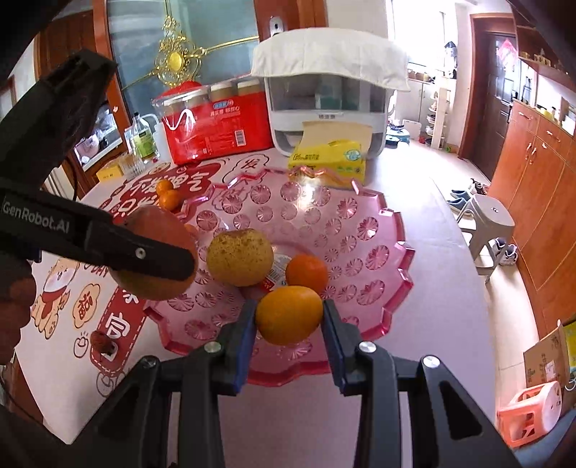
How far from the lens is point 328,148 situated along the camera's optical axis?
1.165 feet

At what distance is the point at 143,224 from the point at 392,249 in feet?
0.685

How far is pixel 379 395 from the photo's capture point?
0.052 meters

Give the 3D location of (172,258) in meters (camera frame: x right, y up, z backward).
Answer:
(-0.064, -0.006, -0.108)

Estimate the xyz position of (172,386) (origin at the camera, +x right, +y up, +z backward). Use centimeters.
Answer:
(-4.3, -5.1, -6.1)

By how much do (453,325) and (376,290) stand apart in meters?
0.121

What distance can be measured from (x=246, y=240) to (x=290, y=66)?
0.335 metres

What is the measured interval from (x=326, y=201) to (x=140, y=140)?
71.3cm

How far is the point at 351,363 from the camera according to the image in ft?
0.235

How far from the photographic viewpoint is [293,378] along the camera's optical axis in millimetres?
122

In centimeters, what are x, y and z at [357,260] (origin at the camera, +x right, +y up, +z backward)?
(7.5, -1.4, -23.3)

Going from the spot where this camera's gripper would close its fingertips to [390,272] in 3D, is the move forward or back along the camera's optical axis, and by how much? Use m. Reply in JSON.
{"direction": "forward", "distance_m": 0.054}

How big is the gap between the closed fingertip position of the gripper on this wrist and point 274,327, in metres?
0.028

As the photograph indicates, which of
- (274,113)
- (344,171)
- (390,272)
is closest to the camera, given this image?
(390,272)

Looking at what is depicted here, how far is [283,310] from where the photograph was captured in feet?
0.341

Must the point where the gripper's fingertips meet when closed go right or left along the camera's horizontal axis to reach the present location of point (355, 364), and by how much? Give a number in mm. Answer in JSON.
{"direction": "right", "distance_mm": 24}

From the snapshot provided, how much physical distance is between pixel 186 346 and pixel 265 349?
61mm

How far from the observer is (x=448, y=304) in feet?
0.675

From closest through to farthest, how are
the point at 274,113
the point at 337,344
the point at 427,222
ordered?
the point at 337,344 → the point at 427,222 → the point at 274,113

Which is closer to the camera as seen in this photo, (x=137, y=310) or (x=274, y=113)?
(x=137, y=310)

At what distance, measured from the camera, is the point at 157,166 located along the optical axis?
587mm

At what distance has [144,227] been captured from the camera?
112mm

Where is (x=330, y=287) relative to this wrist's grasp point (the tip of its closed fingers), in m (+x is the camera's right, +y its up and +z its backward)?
(0.044, -0.006, -0.102)

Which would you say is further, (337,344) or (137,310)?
(137,310)

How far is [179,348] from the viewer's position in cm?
13.9

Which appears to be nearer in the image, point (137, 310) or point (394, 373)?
point (394, 373)

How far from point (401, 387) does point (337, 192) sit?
9.91 inches
